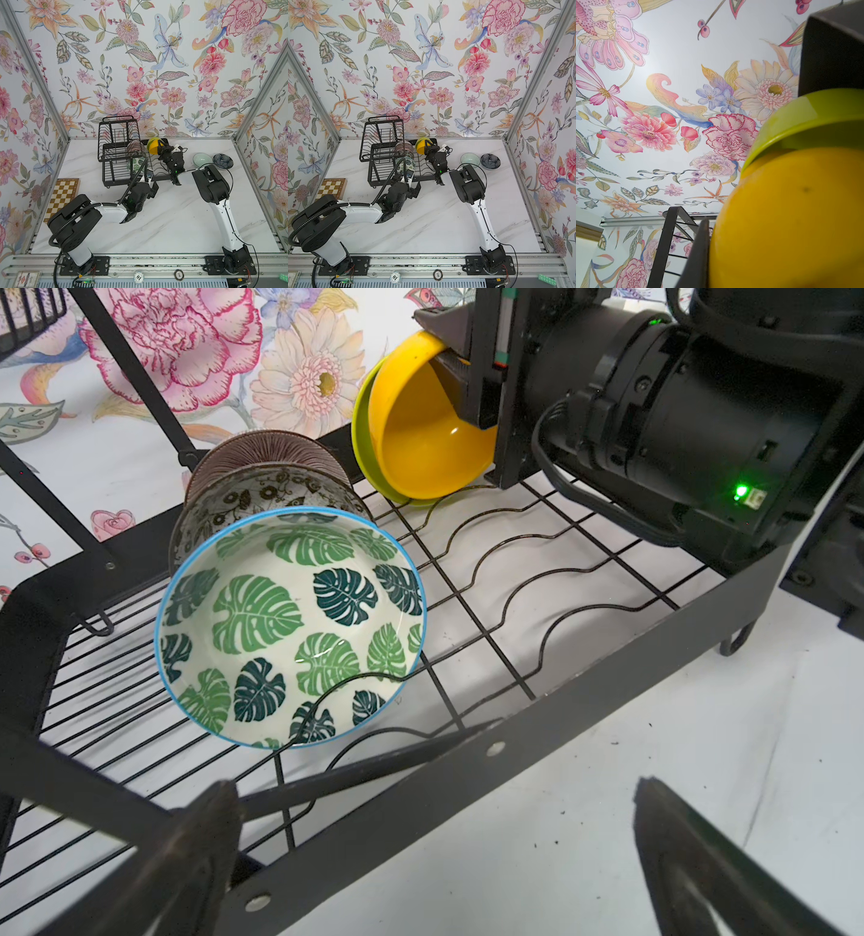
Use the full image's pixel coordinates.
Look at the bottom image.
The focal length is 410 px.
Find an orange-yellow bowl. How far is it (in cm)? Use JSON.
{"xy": [428, 433], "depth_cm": 29.9}
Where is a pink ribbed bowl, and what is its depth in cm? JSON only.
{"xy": [263, 442], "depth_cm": 25.8}
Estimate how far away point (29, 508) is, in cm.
42.2
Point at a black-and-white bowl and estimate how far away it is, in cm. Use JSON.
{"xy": [263, 489], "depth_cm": 23.3}
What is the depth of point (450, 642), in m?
0.237
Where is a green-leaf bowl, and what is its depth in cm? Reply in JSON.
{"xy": [289, 628], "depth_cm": 23.9}
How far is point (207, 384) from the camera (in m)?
0.411
